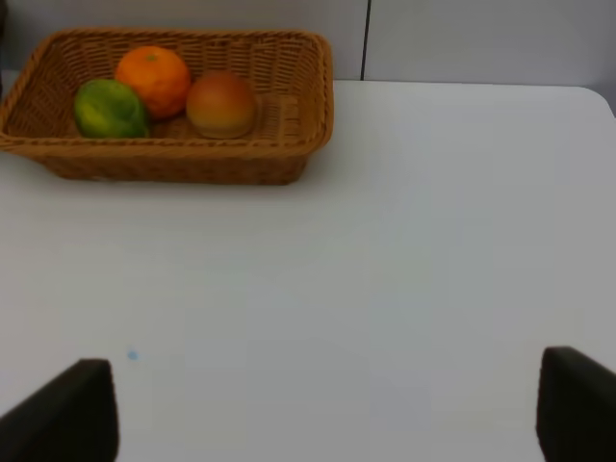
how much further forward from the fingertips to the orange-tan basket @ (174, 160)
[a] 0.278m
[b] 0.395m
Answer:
[b]
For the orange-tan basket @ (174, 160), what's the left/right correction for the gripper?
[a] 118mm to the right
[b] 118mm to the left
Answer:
[b]
